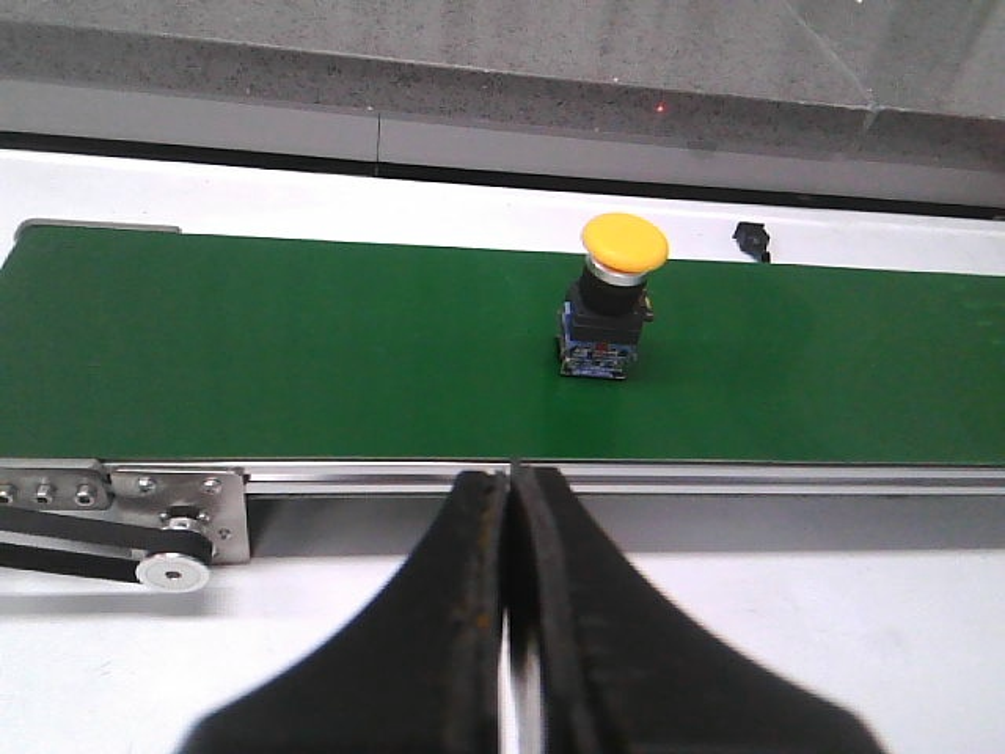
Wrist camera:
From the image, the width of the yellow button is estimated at 3.6cm.
